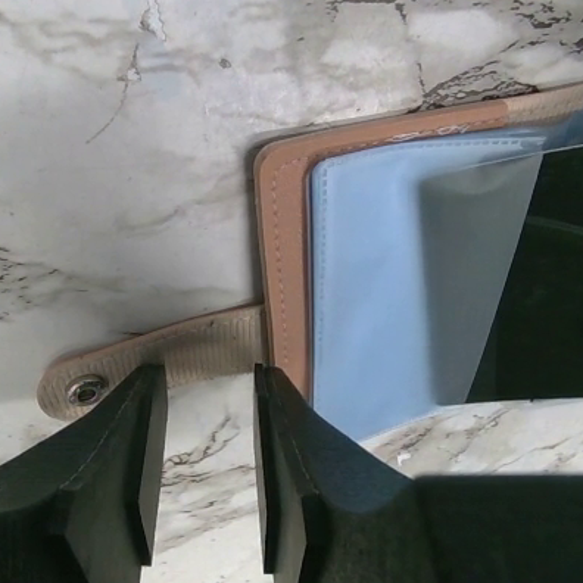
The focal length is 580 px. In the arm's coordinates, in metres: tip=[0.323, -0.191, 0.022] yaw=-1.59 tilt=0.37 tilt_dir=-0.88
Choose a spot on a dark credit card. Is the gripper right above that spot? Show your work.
Dark credit card: at (576, 270)
Going straight down, the gripper lands at: (204, 365)
Offset right in the image ~ 0.095 m
Offset up in the image ~ 0.024 m
Image right, in the arm's axes = (cos(yaw), sin(yaw)) = (cos(-1.59), sin(-1.59)) = (-0.019, -1.000)
Image up, in the arm's axes = (-sin(yaw), cos(yaw)) = (1.000, -0.019)
Move = offset right * image right + offset up * image up = 0.095 * (-0.019, -1.000) + 0.024 * (1.000, -0.019) = (0.022, -0.095) m
Goal = tip + move = (0.323, -0.191) + (0.022, -0.095) = (0.345, -0.286) m
Distance to move = sqrt(0.022**2 + (-0.095)**2) = 0.098 m
Lined up (within 0.02 m)? 0.098 >= 0.02, so no
